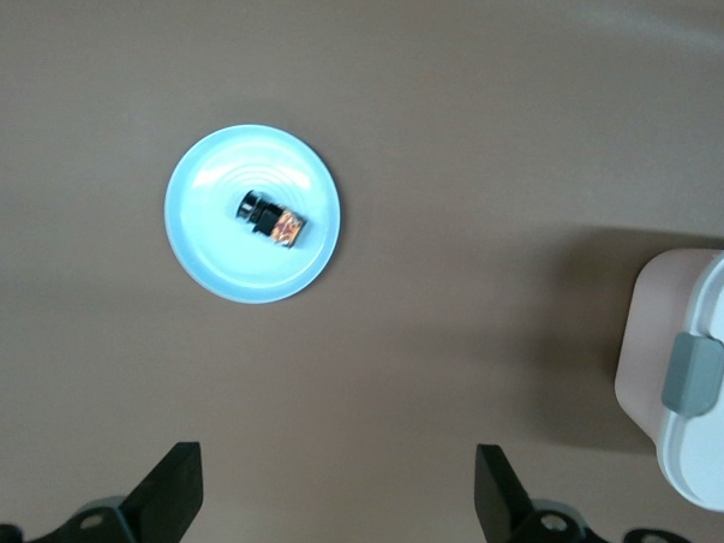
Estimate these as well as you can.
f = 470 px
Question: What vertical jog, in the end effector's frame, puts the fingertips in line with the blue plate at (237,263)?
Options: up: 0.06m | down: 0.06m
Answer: up: 0.06m

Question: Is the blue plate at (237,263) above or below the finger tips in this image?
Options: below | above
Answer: above

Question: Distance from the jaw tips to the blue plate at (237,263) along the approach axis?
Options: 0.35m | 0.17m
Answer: 0.35m

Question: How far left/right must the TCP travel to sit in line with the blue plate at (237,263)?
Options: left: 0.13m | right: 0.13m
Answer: left: 0.13m

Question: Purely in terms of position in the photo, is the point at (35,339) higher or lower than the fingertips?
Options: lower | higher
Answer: higher

